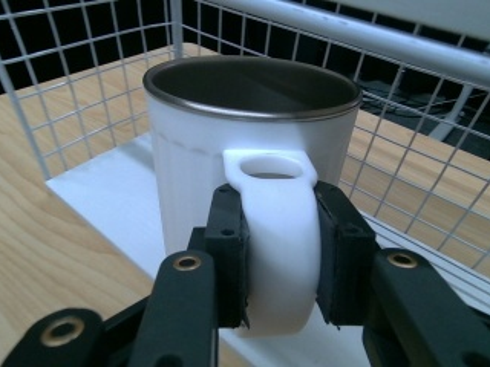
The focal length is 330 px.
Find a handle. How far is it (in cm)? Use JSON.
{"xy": [280, 257], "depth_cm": 7.8}
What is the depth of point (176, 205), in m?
0.132
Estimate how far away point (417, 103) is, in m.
1.963
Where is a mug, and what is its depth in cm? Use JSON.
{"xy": [268, 149], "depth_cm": 9.8}
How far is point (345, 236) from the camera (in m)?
0.070
